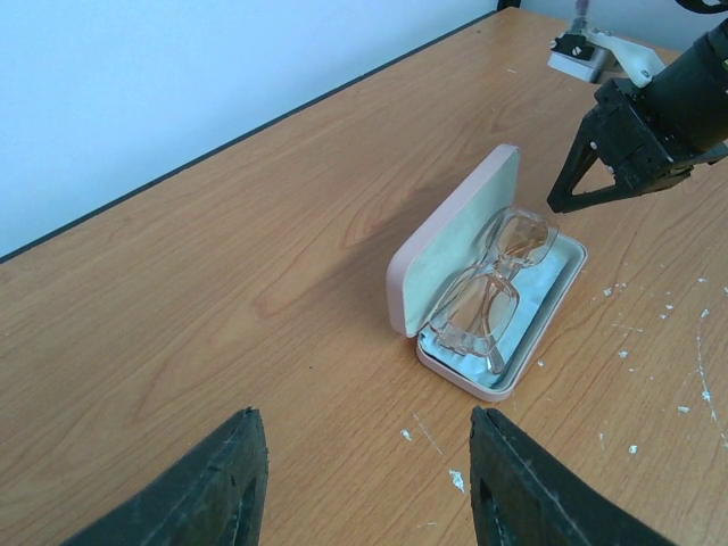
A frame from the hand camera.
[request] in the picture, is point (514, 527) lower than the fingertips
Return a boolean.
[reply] True
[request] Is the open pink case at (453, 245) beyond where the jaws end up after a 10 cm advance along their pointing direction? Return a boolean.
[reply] True
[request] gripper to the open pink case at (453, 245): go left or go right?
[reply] Right
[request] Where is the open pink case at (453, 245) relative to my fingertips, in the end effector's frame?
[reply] Right: 5.8 cm, then down: 3.5 cm, then forward: 20.7 cm
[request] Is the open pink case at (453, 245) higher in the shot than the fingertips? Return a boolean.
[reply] True
